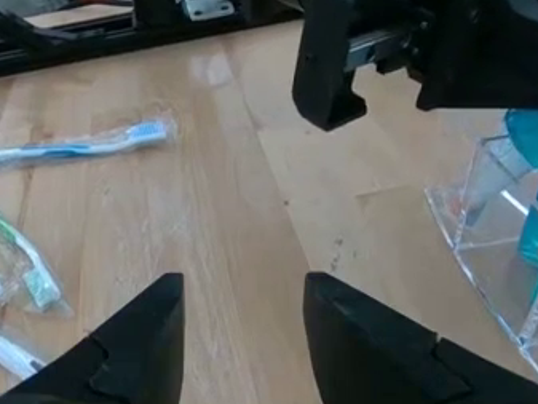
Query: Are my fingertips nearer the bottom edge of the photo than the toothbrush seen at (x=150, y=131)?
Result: Yes.
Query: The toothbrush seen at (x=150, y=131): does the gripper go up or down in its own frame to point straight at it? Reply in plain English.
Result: Go down.
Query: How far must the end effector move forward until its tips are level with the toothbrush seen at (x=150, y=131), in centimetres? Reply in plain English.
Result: About 32.4 cm.
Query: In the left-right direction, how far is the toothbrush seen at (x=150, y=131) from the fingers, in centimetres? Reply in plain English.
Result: Just about 4.6 cm left.
